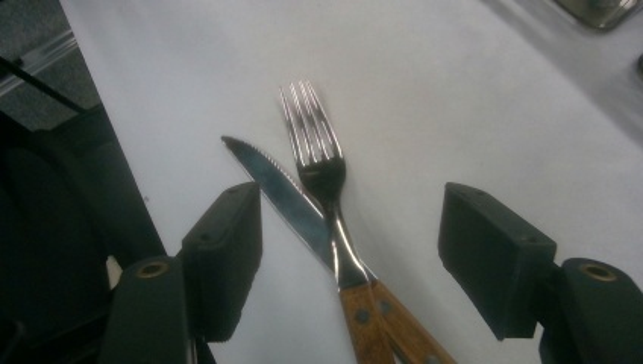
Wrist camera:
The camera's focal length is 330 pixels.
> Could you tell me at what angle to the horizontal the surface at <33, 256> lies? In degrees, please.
9
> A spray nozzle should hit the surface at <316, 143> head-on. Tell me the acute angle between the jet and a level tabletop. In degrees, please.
87
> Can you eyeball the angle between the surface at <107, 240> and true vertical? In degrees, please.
78
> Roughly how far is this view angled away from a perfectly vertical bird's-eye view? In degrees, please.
18
